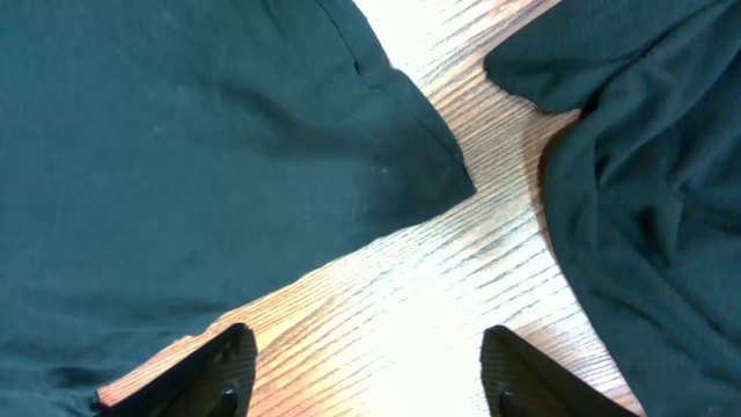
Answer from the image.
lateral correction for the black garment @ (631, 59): Right.
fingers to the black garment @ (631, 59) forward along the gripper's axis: 11 cm.
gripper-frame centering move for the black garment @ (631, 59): Right 12 cm; up 6 cm.
